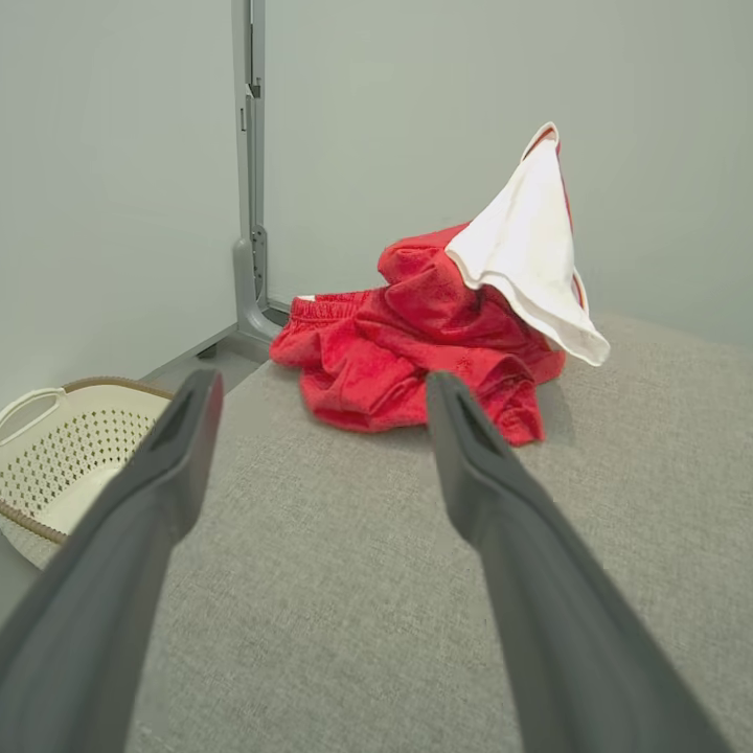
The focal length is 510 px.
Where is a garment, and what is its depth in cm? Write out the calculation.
Position in the image: (508, 252)
Edge pixels: (459, 271), (572, 244)
Size in the image = √((572 - 459)² + (271 - 244)²) = 116 px
Real size ≈ 7.1 cm
Depth = focal length · real size / size in the image = 510 · 7.1 / 116 = 31.2 cm
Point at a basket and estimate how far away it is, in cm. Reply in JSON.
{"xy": [39, 469], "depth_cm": 67.7}
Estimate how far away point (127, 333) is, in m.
0.771
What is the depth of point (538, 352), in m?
0.315
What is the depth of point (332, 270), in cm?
98.7
